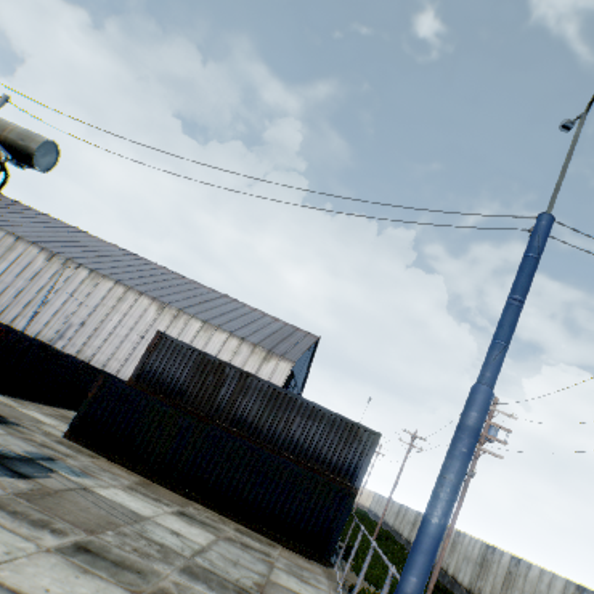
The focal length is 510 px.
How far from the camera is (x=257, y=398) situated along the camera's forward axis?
82.0ft

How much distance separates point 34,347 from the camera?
1137 inches

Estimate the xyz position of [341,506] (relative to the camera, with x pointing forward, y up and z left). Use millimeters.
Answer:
(20870, -8714, -1914)

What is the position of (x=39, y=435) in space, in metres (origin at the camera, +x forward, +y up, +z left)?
(20.38, -5.38, 9.71)

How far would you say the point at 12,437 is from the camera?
1791cm

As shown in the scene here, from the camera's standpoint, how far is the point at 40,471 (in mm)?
15176

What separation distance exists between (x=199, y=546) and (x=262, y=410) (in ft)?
33.6

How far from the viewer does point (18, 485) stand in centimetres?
1285

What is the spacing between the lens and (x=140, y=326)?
5211 cm

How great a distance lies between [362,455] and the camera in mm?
23903

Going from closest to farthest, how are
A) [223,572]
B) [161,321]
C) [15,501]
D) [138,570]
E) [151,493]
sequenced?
[138,570]
[15,501]
[223,572]
[151,493]
[161,321]

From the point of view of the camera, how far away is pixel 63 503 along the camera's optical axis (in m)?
13.0

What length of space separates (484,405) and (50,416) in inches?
1016

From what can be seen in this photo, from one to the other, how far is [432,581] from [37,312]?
40.7 meters

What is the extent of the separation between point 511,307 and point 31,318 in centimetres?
4883

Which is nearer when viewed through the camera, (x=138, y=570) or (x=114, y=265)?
(x=138, y=570)

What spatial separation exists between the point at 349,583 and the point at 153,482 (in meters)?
8.96

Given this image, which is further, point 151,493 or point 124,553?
point 151,493

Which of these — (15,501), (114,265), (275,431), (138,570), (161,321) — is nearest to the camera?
(138,570)

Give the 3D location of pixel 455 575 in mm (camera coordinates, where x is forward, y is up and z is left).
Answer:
(31659, -17958, -10256)

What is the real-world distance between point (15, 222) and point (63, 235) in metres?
4.95

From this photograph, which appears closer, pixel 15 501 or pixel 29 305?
pixel 15 501

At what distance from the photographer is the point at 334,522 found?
20687 mm
